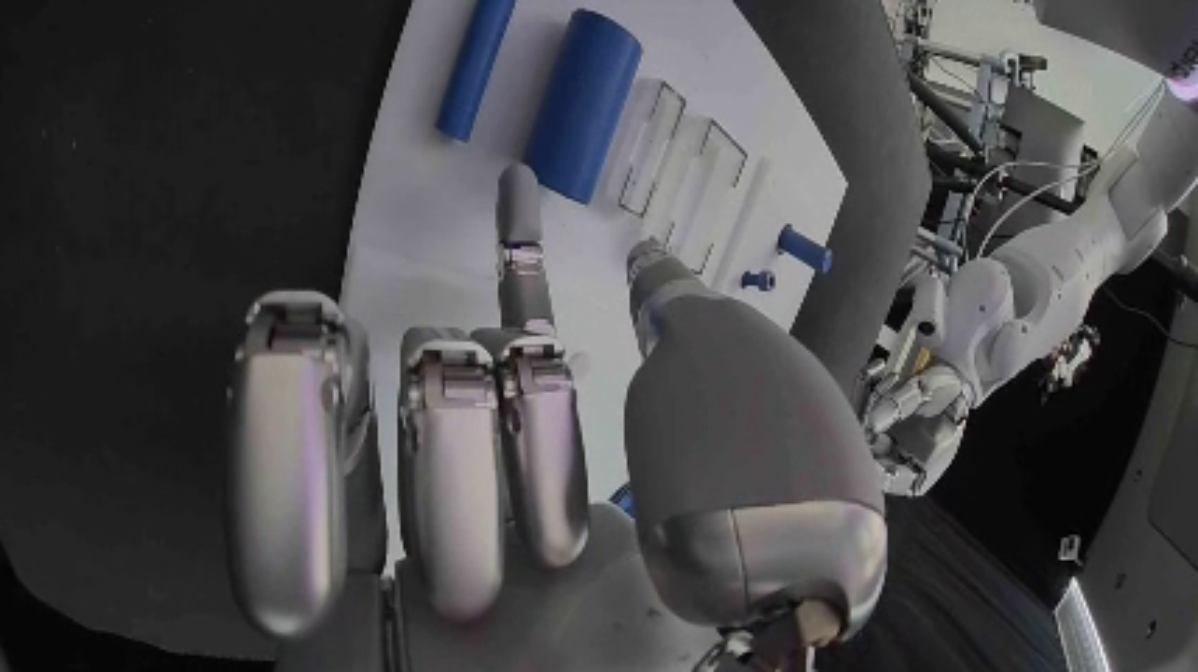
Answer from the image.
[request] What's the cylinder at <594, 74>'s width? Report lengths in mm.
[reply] I'd estimate 29 millimeters.
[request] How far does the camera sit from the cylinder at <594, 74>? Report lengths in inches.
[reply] The cylinder at <594, 74> sits about 5.4 inches away.
